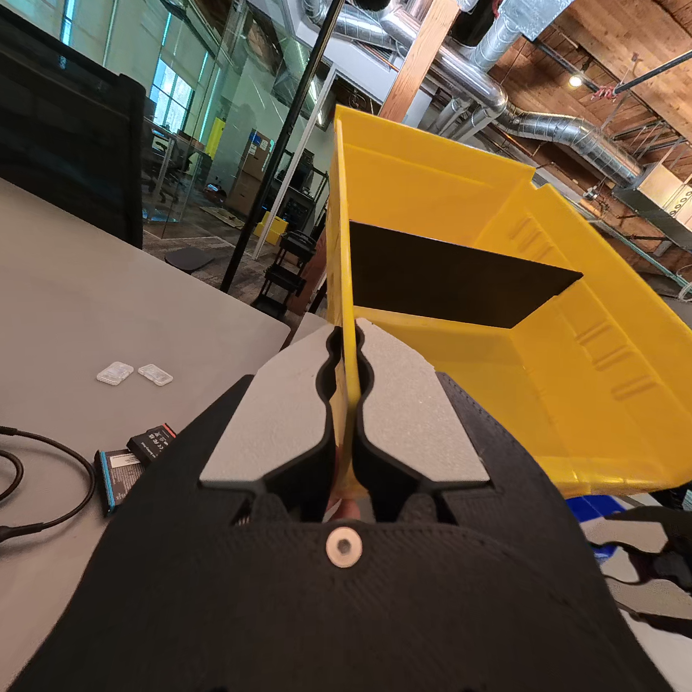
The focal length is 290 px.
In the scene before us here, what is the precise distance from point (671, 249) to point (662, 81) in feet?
11.466

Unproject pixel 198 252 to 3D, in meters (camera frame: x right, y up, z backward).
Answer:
(-0.532, 0.336, -1.046)

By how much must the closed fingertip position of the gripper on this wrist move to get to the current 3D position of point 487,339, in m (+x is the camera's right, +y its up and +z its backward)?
(0.126, -0.005, -0.116)

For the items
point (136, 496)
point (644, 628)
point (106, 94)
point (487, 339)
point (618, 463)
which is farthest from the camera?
point (106, 94)

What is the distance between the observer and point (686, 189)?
280.7 cm

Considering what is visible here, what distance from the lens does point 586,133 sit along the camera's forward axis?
2687 mm

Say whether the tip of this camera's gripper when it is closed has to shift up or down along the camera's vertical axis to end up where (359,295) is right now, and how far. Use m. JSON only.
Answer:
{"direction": "up", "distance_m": 0.029}

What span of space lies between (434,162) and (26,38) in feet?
2.719

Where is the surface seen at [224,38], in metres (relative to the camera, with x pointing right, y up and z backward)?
(-1.534, 3.887, -3.672)

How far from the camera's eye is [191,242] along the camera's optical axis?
3.236 m

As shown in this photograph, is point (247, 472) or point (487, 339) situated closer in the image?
point (247, 472)

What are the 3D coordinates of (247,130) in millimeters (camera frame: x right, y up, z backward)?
(-1671, 3670, -4939)

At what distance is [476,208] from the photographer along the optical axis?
0.310m

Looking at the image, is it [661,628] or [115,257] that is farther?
[115,257]

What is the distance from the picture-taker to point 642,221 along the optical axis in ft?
14.000

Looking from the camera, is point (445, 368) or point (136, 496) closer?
point (136, 496)

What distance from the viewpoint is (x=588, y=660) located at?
38mm

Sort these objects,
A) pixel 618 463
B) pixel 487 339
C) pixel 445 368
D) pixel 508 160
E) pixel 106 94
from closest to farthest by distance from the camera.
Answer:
pixel 618 463 < pixel 445 368 < pixel 487 339 < pixel 508 160 < pixel 106 94

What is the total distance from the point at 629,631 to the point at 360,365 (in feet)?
0.249

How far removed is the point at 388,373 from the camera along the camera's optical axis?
93mm

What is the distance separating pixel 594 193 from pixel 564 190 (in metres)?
0.970

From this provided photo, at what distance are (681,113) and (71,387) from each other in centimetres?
420.7

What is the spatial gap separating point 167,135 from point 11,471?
15.653ft

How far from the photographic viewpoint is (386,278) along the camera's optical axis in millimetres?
217

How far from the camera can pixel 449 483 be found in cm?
6.3

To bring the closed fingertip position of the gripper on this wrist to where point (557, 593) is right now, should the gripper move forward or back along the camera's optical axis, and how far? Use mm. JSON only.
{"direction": "back", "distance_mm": 98}

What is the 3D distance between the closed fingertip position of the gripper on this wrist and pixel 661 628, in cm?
36.2
